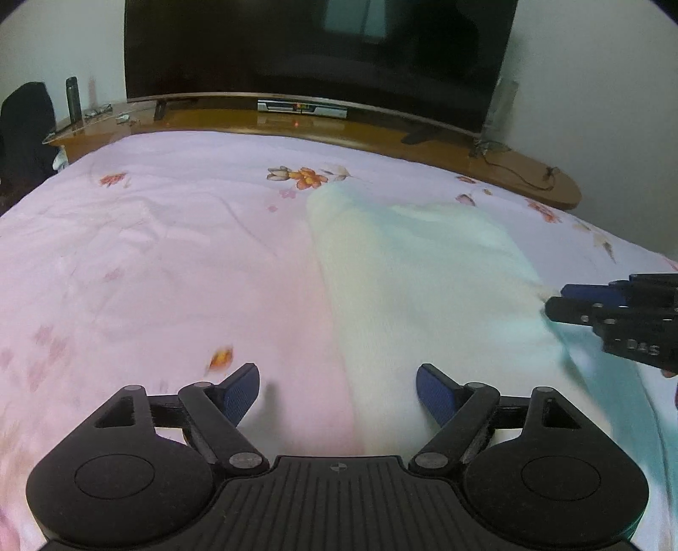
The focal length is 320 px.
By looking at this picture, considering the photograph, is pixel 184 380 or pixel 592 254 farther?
pixel 592 254

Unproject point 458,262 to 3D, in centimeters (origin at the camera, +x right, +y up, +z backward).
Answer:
(9.9, 2.5, -24.5)

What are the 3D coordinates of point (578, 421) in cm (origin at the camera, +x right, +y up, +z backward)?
(6.8, -3.6, -6.5)

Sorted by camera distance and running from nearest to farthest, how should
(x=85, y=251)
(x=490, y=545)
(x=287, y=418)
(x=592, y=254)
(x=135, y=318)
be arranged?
(x=490, y=545)
(x=287, y=418)
(x=135, y=318)
(x=85, y=251)
(x=592, y=254)

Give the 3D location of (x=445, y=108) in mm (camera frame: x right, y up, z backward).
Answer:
(316, 540, -780)

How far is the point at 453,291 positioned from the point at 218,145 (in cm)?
39.6

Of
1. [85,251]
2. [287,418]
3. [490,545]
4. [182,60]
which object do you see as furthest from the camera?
[182,60]

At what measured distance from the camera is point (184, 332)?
19.9cm

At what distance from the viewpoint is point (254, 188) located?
339 mm

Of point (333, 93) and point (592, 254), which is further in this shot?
point (333, 93)

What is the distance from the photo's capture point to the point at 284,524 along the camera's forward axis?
43 millimetres

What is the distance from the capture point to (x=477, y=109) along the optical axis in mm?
759

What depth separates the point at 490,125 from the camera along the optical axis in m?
0.904

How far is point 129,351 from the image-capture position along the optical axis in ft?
0.589

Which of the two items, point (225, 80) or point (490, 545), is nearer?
point (490, 545)

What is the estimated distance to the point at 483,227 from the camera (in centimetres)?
29.5

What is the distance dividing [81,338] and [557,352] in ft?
1.177

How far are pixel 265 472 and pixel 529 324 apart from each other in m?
0.223

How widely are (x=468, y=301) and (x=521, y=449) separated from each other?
0.168m

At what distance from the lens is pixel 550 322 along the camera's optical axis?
0.214 m

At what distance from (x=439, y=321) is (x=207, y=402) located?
155 millimetres

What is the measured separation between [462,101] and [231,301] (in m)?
0.891

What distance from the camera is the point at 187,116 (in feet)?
2.712
